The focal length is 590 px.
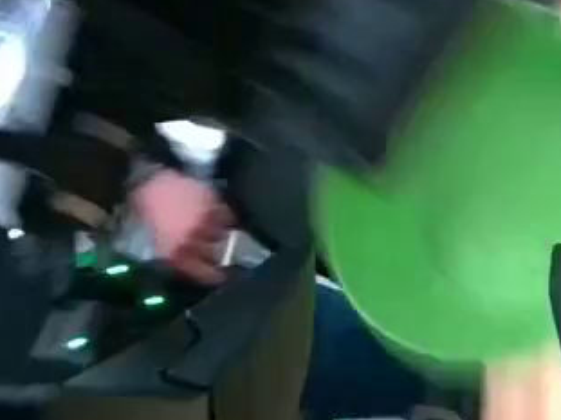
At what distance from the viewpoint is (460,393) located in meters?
0.511

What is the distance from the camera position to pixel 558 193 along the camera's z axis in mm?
185

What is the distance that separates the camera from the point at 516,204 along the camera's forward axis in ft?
0.627

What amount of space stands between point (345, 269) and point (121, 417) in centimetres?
14.6

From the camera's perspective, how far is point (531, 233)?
0.618ft

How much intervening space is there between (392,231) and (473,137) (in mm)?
43

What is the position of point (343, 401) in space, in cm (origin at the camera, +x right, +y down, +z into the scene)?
(10.8, 31.8, 99.3)

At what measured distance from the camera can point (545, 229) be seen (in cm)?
18.6

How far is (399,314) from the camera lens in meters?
0.185

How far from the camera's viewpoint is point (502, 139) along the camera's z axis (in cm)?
19.1

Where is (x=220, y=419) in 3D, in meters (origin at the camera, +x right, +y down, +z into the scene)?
(-0.006, 0.022, 0.065)

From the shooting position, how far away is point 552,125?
0.183 meters

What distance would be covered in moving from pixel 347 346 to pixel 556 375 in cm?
60.0

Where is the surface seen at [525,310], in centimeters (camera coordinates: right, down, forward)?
(8.0, 3.3, 18.3)

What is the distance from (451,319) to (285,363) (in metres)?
0.113

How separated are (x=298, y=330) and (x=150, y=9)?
0.337 ft

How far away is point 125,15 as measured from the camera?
158mm
